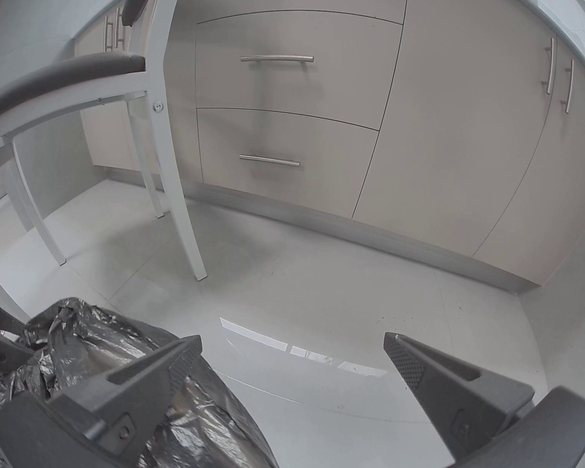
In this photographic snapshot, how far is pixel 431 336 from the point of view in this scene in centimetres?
35.7

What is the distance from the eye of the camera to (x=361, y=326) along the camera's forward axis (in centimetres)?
37.2

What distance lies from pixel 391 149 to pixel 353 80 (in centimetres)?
15.9

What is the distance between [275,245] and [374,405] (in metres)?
0.44

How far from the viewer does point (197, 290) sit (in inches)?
15.47

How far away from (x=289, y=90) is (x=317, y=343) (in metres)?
0.51

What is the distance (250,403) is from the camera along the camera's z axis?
23.8cm

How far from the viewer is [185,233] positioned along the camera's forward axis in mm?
331

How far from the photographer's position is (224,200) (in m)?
0.66

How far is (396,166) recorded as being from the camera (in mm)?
376

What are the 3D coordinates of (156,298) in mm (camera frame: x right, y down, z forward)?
(-300, 141, 356)

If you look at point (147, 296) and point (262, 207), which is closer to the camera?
point (147, 296)

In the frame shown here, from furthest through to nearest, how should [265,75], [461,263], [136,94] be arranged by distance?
[461,263] → [265,75] → [136,94]

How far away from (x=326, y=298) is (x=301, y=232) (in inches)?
9.50

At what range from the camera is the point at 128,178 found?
74.5 centimetres

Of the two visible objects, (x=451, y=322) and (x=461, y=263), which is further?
(x=461, y=263)

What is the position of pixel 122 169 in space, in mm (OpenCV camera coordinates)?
(-830, -324, 721)

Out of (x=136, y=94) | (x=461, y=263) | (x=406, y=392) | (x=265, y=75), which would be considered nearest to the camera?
(x=136, y=94)

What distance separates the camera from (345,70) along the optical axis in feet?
0.98

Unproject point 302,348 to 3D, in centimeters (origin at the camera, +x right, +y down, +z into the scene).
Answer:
(2.0, 21.4, 32.5)

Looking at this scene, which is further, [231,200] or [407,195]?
[231,200]

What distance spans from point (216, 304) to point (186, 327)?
0.261ft

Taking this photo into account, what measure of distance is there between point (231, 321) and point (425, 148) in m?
0.53
